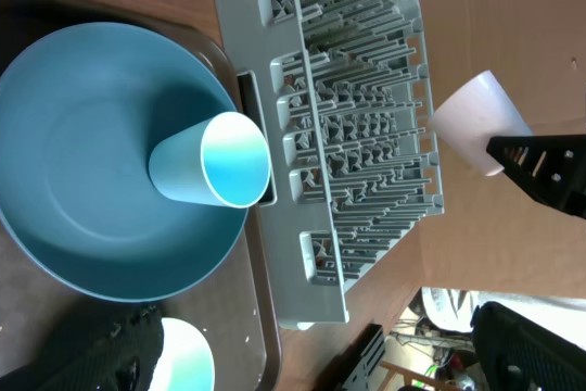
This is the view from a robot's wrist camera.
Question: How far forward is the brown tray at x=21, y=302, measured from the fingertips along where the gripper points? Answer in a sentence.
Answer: For the fingertips to be even with the brown tray at x=21, y=302, the arm must advance 10.4 centimetres.

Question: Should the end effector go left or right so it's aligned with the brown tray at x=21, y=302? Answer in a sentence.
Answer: Compared with the jaws, the brown tray at x=21, y=302 is off to the left.

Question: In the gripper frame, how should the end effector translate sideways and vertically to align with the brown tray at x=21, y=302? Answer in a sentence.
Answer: Aligning the claw with the brown tray at x=21, y=302 in gripper coordinates takes 19.3 centimetres left and 9.1 centimetres down.

